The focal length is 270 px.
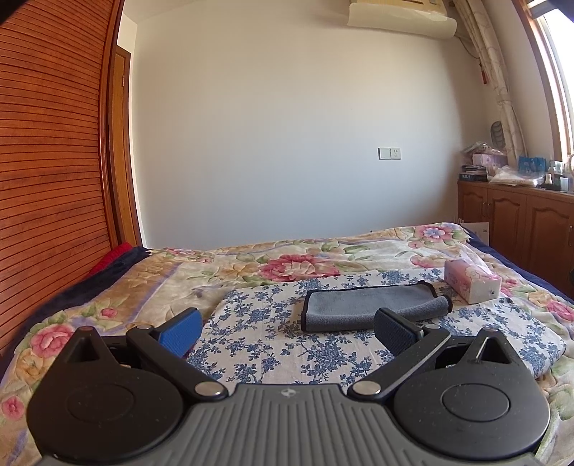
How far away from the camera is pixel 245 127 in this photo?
174.7 centimetres

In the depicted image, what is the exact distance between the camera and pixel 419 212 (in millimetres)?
1869

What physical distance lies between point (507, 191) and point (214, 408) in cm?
180.9

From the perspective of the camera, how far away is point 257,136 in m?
1.766

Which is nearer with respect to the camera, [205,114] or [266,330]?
[266,330]

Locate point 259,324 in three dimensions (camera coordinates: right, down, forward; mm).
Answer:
(-62, 156, 528)

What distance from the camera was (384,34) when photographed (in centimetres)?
150.5

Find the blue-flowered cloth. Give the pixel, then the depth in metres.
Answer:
(273,348), 0.441 metres

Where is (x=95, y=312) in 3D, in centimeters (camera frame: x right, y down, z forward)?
(-50.0, 16.5, 54.1)

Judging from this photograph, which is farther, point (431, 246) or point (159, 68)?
point (159, 68)

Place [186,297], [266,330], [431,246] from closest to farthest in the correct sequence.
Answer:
[266,330] < [186,297] < [431,246]

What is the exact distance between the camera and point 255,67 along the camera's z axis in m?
1.620

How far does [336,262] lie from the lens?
0.930 meters

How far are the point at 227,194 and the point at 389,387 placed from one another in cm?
192.7

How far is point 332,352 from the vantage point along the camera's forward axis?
41.3cm

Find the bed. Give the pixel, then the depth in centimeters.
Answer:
(107, 287), 68.2 centimeters

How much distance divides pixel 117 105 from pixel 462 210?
9.186ft

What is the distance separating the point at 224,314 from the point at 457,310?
1.670 feet

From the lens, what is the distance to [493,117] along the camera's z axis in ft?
5.020
